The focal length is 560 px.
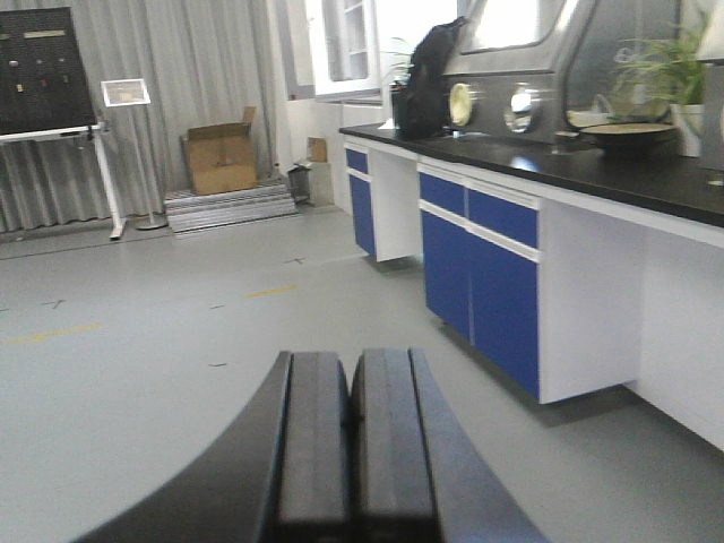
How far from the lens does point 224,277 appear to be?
3.130 metres

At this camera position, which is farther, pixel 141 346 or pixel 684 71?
pixel 141 346

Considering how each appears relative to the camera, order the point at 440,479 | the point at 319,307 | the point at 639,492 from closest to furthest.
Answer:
the point at 440,479 → the point at 639,492 → the point at 319,307

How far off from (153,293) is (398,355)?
3060 millimetres

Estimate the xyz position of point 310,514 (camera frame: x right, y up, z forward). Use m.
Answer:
(-0.005, -0.036, 0.075)

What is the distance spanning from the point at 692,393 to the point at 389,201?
162.9 centimetres

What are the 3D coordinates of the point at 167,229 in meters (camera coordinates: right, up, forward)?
(-1.413, 0.135, 4.359)

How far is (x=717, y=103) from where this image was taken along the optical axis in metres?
1.026

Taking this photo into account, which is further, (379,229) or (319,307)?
(379,229)

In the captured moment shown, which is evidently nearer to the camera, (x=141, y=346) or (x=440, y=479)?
(x=440, y=479)

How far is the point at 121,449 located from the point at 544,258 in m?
1.351

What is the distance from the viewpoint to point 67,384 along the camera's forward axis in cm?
210.7

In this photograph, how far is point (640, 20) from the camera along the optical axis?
1.565 m

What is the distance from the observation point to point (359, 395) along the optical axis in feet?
0.330

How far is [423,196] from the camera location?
2.138 meters

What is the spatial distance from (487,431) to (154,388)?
1.172 meters

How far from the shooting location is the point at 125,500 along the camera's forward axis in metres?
1.477

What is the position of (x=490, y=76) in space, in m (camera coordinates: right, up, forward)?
(0.469, 0.566, 1.860)

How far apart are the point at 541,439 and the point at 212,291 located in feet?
6.179

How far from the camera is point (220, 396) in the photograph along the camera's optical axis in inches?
75.86

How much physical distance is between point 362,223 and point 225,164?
1.806 metres

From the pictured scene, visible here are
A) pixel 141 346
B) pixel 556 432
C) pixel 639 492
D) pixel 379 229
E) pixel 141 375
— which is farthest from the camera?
pixel 379 229

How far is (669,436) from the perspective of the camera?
152.4 cm
